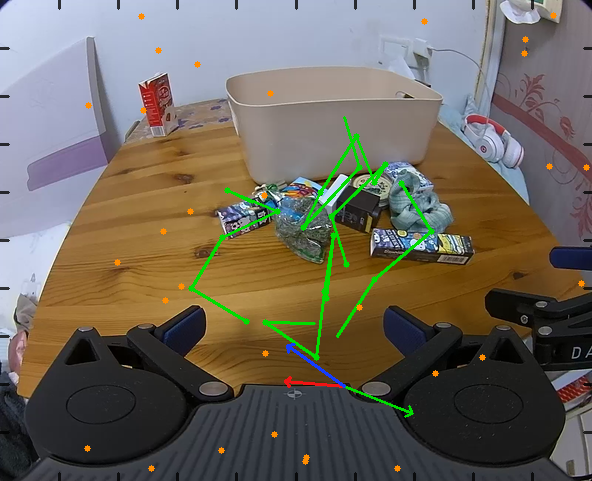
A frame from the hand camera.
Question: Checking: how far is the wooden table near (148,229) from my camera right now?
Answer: About 31.0 cm

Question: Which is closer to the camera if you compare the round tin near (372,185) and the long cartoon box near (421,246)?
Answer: The long cartoon box

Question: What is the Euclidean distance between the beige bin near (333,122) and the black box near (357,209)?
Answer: About 10.2 cm

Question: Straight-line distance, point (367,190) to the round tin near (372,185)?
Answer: About 1.4 cm

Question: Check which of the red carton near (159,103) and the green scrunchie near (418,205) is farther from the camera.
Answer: The red carton

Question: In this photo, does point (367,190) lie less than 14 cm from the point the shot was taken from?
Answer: No

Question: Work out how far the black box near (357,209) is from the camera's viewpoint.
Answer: About 27.8 cm

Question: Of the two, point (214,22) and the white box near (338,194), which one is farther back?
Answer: Point (214,22)

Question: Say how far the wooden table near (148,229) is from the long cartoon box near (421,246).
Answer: About 31.2 cm

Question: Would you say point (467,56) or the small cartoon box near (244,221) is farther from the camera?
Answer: Point (467,56)

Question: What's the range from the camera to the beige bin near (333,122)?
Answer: About 28.5 cm

